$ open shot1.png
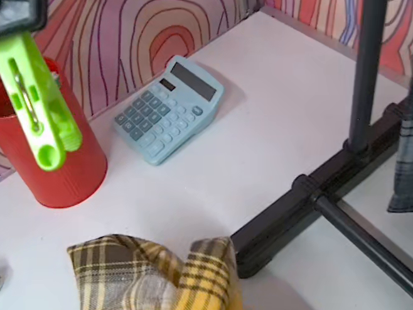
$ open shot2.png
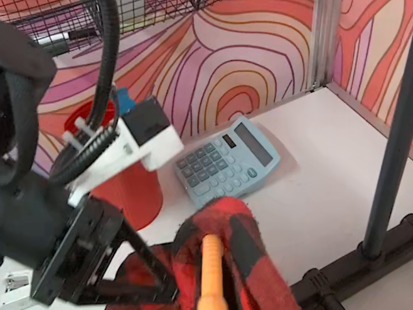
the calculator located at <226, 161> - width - 150 millimeters
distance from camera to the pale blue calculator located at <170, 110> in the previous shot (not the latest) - 611 millimeters
